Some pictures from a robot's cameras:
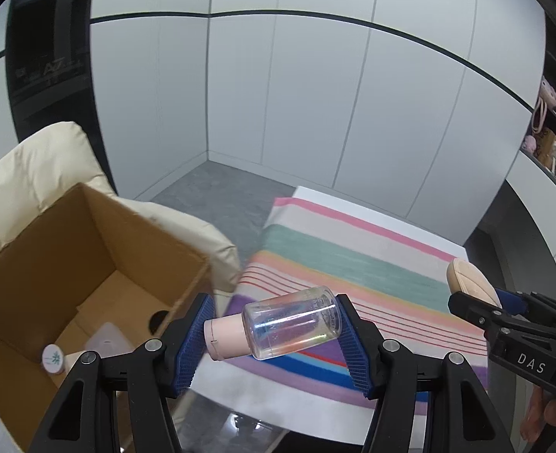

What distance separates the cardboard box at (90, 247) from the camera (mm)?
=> about 323 mm
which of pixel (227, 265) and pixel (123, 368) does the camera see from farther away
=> pixel (227, 265)
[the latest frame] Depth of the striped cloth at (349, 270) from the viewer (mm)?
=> about 443 mm
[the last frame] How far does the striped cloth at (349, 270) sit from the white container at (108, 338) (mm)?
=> about 452 mm
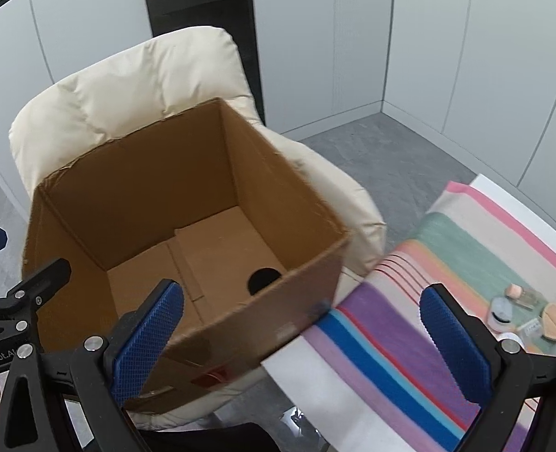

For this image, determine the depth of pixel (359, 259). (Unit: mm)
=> about 397 mm
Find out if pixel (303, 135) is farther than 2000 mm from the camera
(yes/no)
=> no
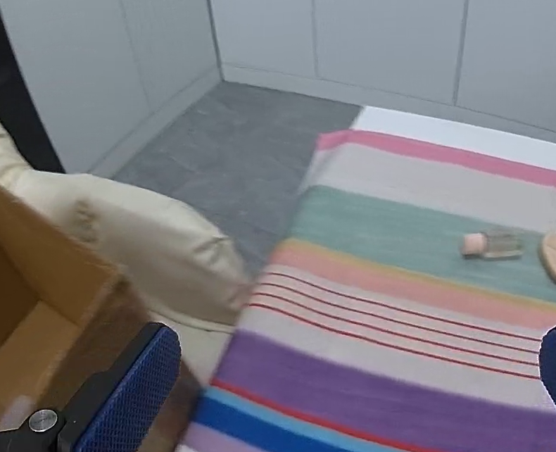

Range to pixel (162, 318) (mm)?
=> about 440 mm
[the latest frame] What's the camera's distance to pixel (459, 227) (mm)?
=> about 408 mm
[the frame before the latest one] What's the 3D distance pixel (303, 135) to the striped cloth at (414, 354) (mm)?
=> about 1214 mm
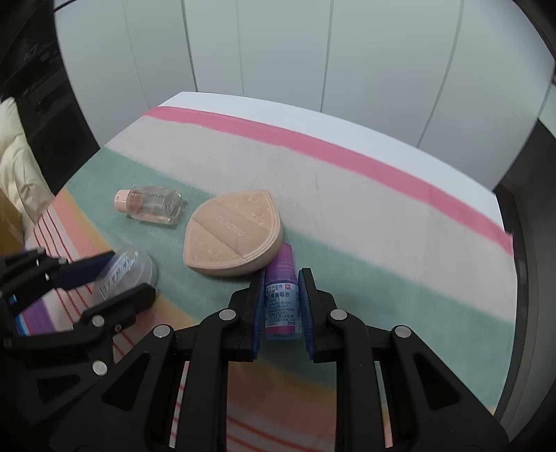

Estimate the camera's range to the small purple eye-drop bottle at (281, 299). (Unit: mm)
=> about 101 mm
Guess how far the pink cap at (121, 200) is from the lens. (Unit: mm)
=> about 135 mm
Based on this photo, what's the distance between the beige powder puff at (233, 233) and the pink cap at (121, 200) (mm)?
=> about 104 mm
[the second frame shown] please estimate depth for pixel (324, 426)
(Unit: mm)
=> about 255 mm
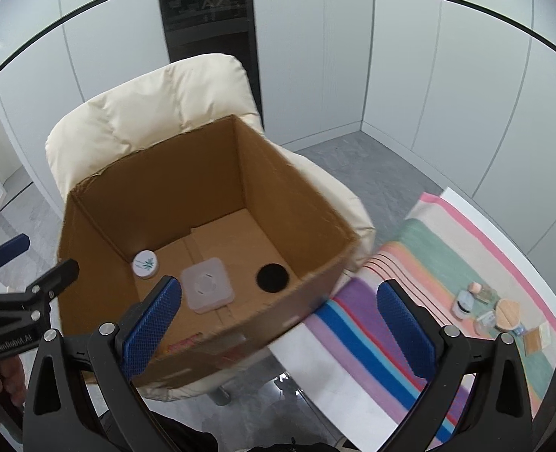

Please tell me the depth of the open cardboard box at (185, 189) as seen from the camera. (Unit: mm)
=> about 376 mm
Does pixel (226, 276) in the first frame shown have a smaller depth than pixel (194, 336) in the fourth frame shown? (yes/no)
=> no
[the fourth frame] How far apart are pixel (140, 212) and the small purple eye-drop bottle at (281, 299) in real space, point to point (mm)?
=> about 123 mm
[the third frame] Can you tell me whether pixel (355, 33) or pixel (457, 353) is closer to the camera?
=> pixel (457, 353)
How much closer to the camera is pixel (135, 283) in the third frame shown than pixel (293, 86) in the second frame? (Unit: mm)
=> 681 mm
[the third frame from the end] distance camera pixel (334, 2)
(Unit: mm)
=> about 1159 mm
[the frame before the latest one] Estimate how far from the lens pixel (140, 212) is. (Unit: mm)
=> about 140 mm
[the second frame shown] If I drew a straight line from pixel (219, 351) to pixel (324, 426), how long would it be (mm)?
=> about 155 mm
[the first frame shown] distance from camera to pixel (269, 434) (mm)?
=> about 510 mm
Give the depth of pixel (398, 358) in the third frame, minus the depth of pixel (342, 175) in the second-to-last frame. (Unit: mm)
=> 151 mm
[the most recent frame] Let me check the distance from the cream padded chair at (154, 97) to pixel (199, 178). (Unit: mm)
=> about 245 mm
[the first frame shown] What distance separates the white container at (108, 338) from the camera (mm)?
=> about 274 mm
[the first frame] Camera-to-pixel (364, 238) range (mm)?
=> about 517 mm
